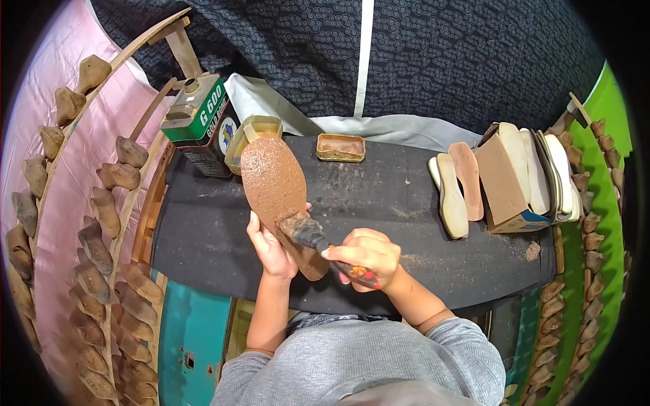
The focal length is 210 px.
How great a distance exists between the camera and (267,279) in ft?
0.953

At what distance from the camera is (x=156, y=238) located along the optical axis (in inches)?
18.72

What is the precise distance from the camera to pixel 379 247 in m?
0.213

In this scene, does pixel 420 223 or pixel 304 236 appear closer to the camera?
pixel 304 236

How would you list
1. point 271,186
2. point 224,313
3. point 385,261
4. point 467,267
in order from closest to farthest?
point 385,261, point 271,186, point 467,267, point 224,313

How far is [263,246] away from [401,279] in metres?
0.202

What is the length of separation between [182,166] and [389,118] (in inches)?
29.35

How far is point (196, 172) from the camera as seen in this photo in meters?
0.576

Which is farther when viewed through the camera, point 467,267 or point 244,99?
point 244,99

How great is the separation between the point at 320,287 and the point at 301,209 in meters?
0.226

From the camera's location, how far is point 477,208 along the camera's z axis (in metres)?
0.487

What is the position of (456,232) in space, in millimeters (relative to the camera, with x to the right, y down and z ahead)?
(345, 71, 440)

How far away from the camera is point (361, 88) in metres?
0.557

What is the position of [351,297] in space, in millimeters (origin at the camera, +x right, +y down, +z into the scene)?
(72, 209, 428)

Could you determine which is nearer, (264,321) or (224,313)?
(264,321)

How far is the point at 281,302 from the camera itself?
312 millimetres

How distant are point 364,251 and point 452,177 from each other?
18.48 inches

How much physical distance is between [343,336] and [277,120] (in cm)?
53.6

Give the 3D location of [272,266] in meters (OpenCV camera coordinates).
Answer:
(-0.064, 0.087, 0.275)

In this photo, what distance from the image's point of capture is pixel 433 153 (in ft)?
1.893

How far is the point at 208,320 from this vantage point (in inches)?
24.49

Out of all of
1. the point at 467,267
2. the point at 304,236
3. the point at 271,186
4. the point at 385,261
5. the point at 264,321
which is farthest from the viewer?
the point at 467,267

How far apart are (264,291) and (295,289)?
0.513 ft
